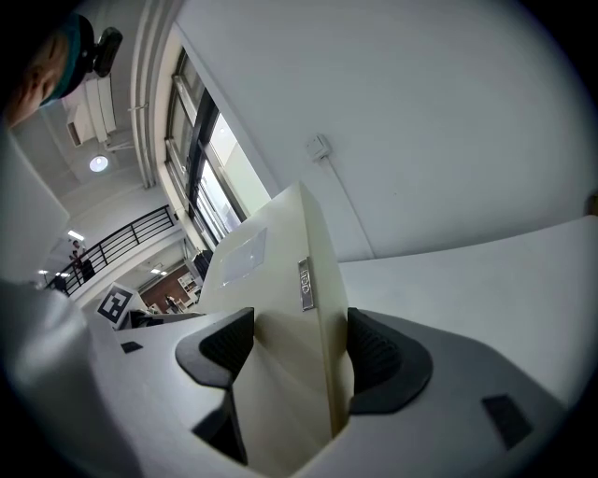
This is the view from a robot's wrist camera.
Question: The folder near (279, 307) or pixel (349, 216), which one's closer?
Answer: the folder near (279, 307)

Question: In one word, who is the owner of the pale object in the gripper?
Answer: Unknown

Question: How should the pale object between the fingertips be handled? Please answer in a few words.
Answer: Grip it gently but firmly.

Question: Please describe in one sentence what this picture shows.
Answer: A wide-angle view shows a gripper with black fingertips around a pale, upright object, with a white wall, windows and an upper-level railing in the background.

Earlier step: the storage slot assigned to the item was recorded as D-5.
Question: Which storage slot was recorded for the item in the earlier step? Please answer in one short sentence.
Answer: The recorded storage slot was D-5.

